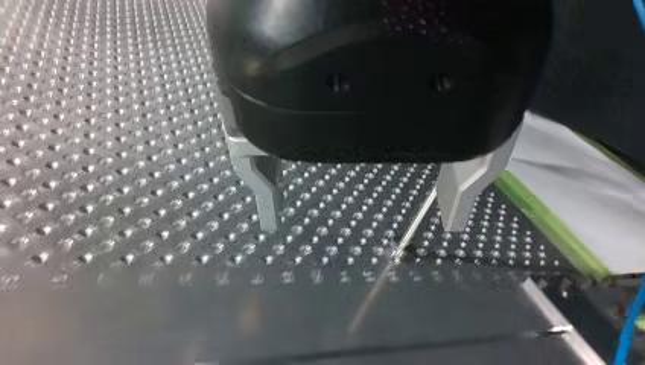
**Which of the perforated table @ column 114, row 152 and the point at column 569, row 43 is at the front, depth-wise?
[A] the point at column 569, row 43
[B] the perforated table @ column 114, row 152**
B

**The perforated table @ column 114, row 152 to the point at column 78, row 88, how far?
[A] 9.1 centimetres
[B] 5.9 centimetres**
A

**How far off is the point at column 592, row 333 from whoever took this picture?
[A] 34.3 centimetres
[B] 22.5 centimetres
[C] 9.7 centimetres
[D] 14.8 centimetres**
A

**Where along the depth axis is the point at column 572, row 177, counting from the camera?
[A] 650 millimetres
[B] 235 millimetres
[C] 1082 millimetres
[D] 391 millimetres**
A

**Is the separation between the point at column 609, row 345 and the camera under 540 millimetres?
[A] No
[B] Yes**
B

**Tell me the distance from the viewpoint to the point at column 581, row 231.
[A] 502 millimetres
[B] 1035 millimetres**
A

